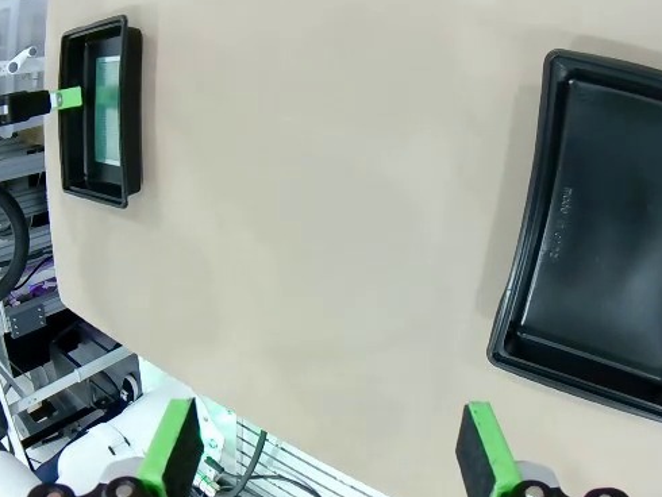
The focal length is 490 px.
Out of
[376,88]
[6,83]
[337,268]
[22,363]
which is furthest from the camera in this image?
[22,363]

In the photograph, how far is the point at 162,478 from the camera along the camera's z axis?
0.314ft

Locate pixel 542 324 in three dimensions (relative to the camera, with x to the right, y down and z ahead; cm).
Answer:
(13.7, 4.8, 29.0)

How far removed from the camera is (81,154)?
1.660 ft

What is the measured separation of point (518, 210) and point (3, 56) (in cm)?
164.2

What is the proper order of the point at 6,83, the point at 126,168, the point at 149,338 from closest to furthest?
1. the point at 126,168
2. the point at 149,338
3. the point at 6,83

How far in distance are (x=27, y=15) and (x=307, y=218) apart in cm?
150.0

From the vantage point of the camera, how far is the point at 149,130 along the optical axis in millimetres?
447

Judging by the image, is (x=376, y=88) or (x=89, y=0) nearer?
(x=376, y=88)

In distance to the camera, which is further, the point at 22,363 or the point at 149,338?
the point at 22,363

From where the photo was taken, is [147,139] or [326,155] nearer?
[326,155]

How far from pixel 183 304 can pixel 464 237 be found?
30.5 centimetres

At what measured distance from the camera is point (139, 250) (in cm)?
50.3

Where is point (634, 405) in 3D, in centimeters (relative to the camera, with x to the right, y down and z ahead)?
(18.3, 9.1, 23.9)

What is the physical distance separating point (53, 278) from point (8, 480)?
1.692m

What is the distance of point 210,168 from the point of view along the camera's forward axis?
1.361 feet

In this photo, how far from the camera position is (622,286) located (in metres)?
0.257

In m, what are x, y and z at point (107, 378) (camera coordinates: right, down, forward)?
(-1.220, 0.698, 2.377)

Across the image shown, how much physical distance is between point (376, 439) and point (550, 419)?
15.3cm

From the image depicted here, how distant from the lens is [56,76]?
1.726 ft

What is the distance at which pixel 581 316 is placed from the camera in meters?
0.275

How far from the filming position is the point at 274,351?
42.8cm

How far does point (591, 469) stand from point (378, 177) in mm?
263
